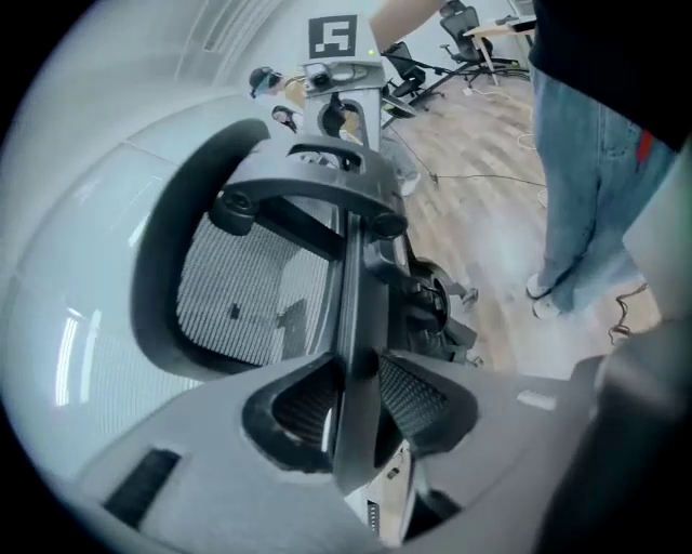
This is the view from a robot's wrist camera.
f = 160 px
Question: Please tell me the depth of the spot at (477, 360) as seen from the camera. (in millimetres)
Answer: 689 mm

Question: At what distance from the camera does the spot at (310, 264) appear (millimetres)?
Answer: 713 mm

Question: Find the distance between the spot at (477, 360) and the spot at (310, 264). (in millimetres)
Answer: 1009 mm

